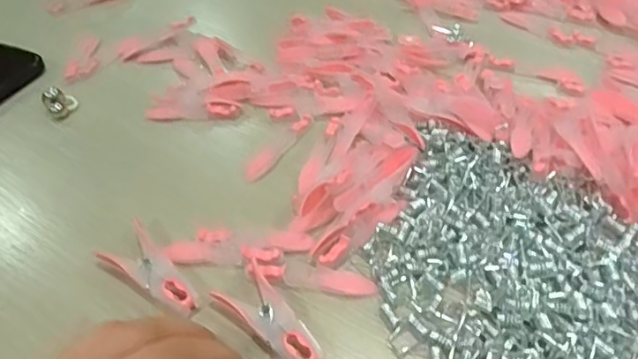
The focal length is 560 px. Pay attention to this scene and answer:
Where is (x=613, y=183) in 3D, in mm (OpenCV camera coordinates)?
(188, 2, 354)

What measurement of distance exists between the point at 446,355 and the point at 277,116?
23.7 centimetres

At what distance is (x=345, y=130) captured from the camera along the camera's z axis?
0.42 meters

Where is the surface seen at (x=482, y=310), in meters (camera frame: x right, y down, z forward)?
(0.090, 0.072, 0.305)

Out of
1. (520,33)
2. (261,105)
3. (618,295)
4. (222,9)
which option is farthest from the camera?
(222,9)

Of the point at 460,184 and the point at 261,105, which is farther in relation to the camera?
the point at 261,105

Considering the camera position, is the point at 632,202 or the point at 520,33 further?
the point at 520,33

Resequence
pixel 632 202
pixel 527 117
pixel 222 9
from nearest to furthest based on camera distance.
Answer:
pixel 632 202
pixel 527 117
pixel 222 9

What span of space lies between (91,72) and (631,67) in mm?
468

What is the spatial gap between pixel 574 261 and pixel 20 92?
0.47 metres

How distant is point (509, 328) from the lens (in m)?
0.29

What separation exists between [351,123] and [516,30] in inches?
8.17

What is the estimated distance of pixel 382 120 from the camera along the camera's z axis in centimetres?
42.6

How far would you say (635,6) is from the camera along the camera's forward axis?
1.651 feet

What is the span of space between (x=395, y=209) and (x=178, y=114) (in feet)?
0.67

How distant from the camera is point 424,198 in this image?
0.37 meters

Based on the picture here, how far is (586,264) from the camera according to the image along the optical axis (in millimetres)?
321

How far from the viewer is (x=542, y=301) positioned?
0.31 m

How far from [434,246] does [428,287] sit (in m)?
0.03

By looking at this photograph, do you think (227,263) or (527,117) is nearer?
(227,263)

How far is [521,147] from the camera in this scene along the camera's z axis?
1.255ft

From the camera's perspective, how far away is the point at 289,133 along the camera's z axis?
430mm

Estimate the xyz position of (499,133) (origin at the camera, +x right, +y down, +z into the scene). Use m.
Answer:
(0.126, -0.032, 0.390)
